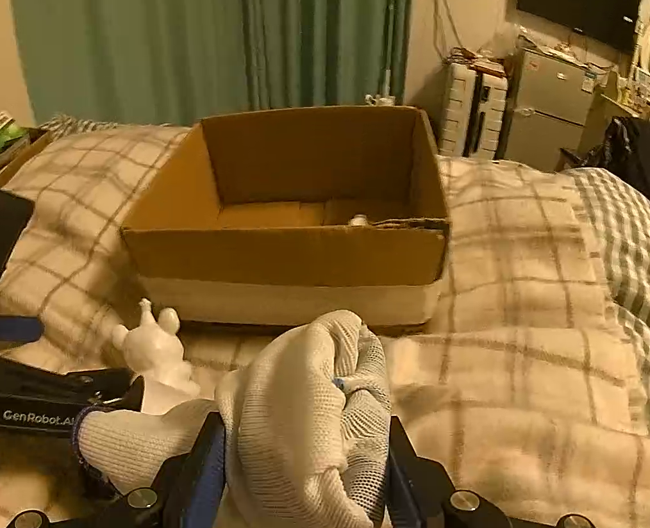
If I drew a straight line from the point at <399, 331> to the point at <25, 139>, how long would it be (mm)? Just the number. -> 636
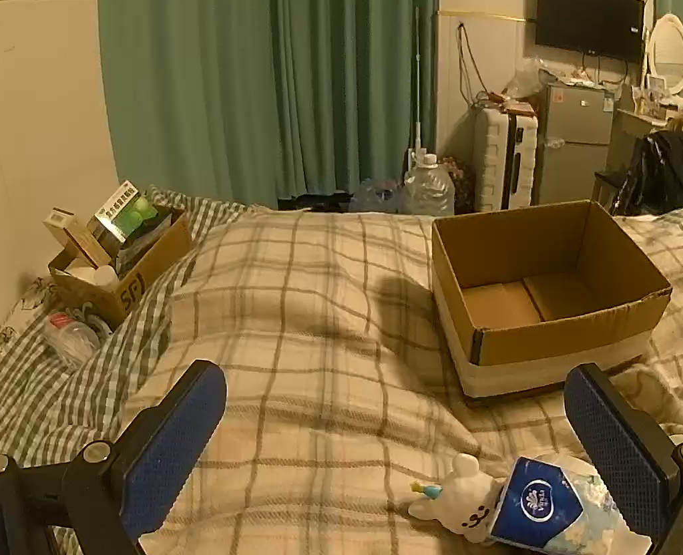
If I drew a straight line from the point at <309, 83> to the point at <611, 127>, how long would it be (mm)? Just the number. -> 1731
